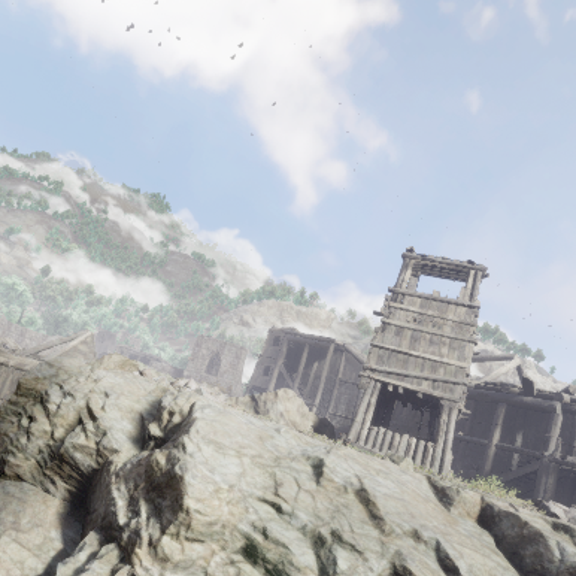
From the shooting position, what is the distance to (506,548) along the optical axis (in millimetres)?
10750

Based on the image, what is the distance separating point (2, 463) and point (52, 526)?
110 inches

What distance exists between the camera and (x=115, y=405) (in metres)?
13.3

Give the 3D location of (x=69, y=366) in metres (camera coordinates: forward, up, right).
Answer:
(15.60, -2.73, -7.44)

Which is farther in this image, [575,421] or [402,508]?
[575,421]

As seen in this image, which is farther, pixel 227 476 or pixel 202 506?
pixel 227 476

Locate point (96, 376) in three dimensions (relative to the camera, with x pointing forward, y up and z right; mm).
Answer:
(14819, -2922, -6188)

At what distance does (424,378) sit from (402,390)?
949 mm

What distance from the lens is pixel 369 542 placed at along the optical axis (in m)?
9.25

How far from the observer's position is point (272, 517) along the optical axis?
9543 mm

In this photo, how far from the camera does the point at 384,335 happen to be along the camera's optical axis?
19.3 meters

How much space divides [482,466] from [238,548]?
1607 cm

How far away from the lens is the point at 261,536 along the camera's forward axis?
906cm

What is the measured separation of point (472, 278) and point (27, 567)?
57.6 ft

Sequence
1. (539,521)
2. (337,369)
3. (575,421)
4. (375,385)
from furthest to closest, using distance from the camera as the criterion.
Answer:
1. (337,369)
2. (575,421)
3. (375,385)
4. (539,521)

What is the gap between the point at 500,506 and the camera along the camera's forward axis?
11.6m

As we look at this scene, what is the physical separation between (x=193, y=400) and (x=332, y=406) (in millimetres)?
28283

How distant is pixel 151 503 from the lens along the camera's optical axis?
9681mm

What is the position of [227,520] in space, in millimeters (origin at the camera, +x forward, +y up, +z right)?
(9265, -4701, -1228)

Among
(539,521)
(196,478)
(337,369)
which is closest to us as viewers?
(196,478)

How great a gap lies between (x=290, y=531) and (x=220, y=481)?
172cm

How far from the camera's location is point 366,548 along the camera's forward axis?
915 cm

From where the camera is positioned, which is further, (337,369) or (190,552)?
(337,369)
